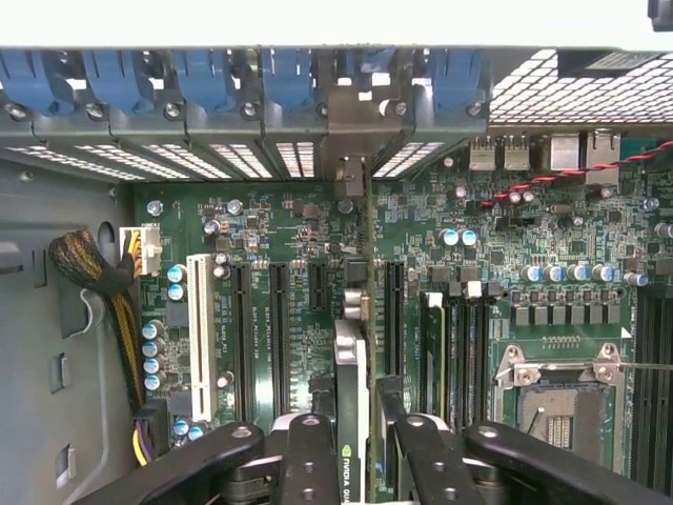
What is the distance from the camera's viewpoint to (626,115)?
6.90 inches

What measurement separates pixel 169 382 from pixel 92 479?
0.176 ft

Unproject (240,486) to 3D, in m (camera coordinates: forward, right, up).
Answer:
(0.092, -0.021, -0.051)

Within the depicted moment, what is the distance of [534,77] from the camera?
0.13 m

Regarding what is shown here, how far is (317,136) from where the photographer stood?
0.12m

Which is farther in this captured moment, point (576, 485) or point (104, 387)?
point (104, 387)

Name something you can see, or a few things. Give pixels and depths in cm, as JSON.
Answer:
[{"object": "green motherboard", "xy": [284, 222], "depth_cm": 22.0}, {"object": "gpu", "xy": [352, 358], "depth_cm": 14.3}, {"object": "CPU socket", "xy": [558, 400], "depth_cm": 23.1}]

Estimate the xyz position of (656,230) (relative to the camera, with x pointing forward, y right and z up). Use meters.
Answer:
(0.229, 0.180, 0.015)

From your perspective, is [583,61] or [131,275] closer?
[583,61]

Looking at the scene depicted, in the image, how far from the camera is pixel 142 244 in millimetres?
194

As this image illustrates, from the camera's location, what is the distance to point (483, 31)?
7.2cm

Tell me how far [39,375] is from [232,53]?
13.6cm

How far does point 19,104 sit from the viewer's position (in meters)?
0.11

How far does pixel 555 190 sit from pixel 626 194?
0.04 m

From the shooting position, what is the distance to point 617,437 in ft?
0.77

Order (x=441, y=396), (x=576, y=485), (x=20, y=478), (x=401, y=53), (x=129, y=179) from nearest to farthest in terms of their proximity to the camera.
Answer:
(x=576, y=485) < (x=401, y=53) < (x=20, y=478) < (x=129, y=179) < (x=441, y=396)

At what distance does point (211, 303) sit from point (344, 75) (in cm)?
14.6

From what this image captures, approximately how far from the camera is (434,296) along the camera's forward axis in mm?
206
